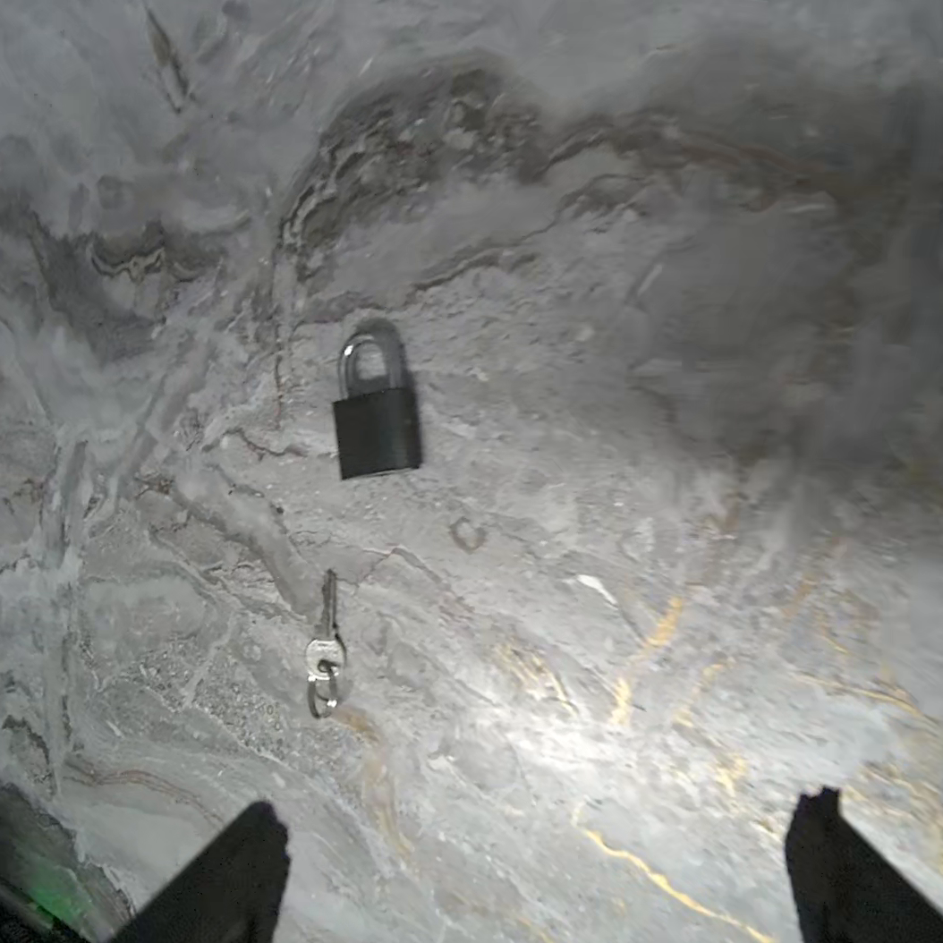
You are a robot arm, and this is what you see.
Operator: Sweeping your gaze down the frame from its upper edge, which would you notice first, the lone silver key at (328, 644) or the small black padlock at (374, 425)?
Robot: The small black padlock.
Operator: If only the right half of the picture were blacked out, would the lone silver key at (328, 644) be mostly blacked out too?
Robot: No.
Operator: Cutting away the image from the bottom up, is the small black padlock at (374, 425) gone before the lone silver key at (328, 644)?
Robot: No.
